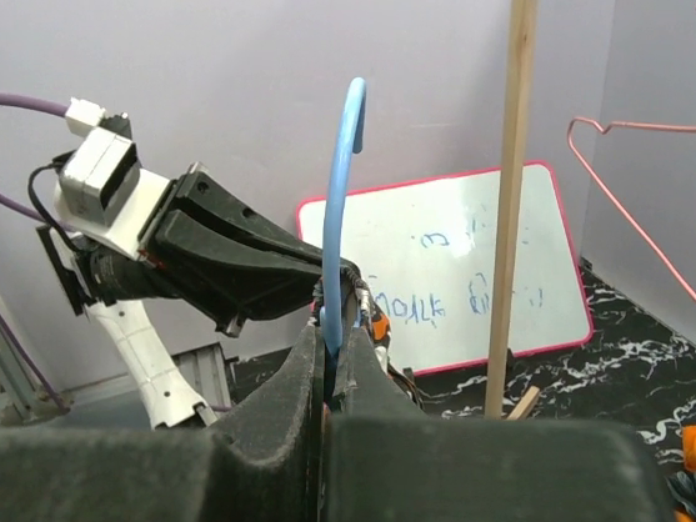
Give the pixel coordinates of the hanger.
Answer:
[340, 195]

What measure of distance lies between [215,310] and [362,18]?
567 mm

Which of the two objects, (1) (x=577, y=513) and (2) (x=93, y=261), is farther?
(2) (x=93, y=261)

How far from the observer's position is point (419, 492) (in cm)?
3.1

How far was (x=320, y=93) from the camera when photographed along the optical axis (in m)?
0.804

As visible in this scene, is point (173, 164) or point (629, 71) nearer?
point (173, 164)

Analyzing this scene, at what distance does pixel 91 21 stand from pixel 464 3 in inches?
20.16

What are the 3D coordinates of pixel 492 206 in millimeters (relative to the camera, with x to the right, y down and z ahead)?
(230, -86, 853)

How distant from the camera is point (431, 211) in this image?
854 mm

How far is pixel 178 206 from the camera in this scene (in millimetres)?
335

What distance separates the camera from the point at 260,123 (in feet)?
2.623

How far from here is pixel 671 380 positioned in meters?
0.779

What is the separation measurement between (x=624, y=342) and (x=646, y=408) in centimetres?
14.6

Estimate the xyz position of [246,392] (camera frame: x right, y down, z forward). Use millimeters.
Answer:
(-158, 207, 849)

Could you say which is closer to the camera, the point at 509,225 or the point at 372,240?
the point at 509,225

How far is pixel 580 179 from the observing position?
1.019 meters

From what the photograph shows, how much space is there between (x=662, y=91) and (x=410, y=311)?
523mm

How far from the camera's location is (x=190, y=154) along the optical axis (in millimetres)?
790
